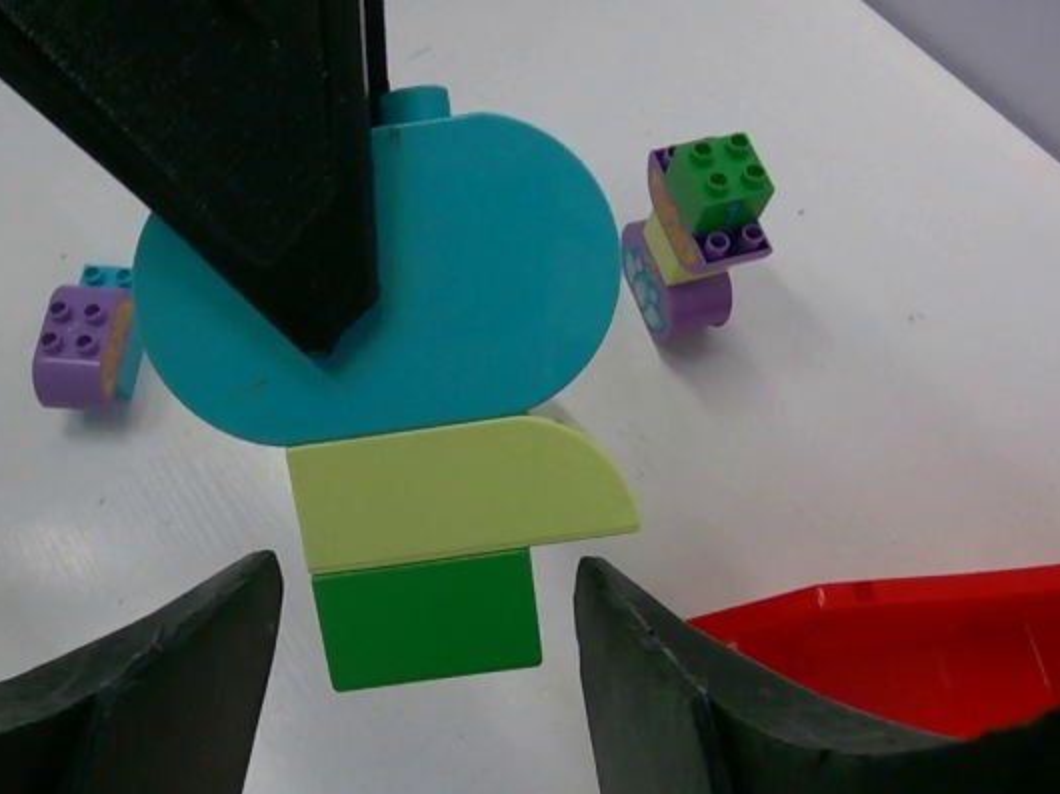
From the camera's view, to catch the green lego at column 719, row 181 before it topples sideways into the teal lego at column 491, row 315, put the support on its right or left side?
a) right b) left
b)
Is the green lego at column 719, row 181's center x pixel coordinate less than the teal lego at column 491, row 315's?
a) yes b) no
b)
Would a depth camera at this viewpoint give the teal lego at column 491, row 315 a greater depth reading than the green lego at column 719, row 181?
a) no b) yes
a)
